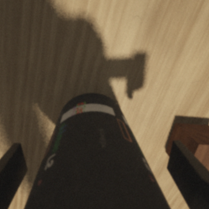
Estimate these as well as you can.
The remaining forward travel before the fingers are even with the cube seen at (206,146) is 0.04 m.
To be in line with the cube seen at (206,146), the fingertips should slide 0.09 m to the right.
